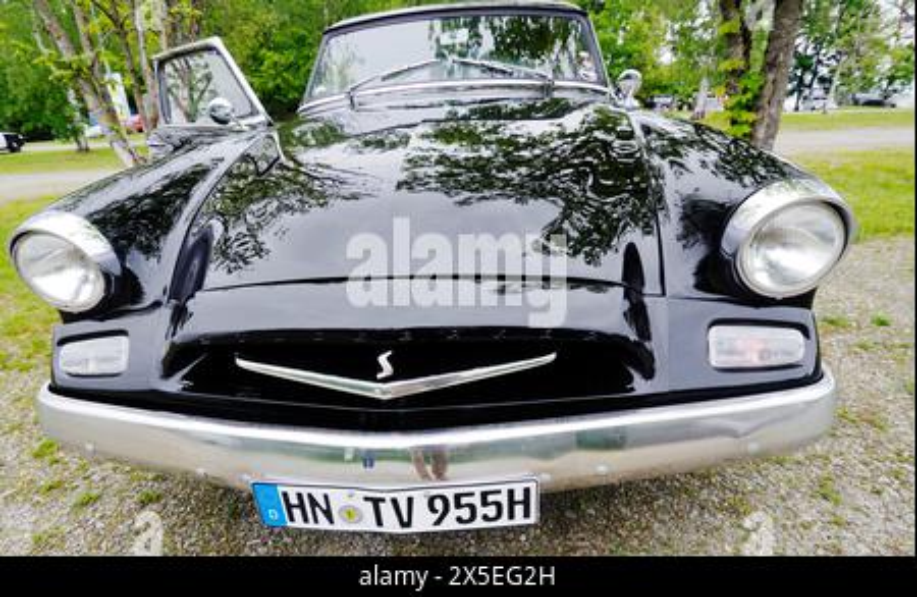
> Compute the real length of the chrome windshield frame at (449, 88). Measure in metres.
1.2 m.
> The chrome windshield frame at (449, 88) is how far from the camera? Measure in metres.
2.3 m.
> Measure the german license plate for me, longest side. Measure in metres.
0.6 m.
